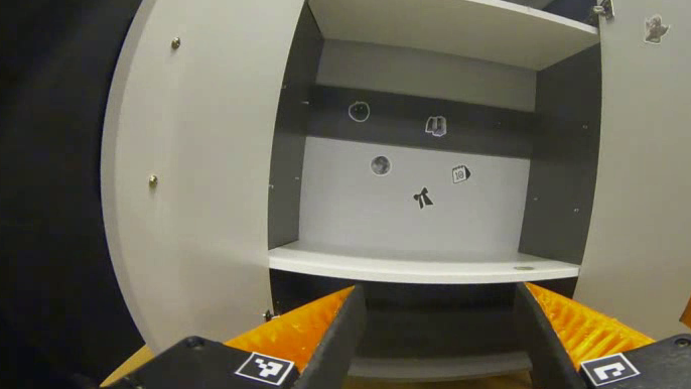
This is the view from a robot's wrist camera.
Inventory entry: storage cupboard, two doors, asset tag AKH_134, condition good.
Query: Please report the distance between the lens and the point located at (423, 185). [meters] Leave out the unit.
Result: 0.645
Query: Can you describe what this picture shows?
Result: A two-fingered gripper with orange parts faces an open white and grey cabinet whose back panel has several small black-and-white stickers on it.
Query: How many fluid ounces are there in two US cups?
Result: 16 fluid ounces
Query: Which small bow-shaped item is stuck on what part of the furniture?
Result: A dark bow sticker, on the back panel
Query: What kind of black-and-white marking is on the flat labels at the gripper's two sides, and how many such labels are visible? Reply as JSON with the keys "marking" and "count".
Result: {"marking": "square fiducial marker pattern", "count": 2}
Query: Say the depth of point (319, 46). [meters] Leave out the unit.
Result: 0.577
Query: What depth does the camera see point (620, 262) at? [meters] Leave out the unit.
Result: 0.285
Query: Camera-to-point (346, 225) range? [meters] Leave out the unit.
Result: 0.683
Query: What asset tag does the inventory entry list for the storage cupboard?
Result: The storage cupboard's asset tag is AKH_134.
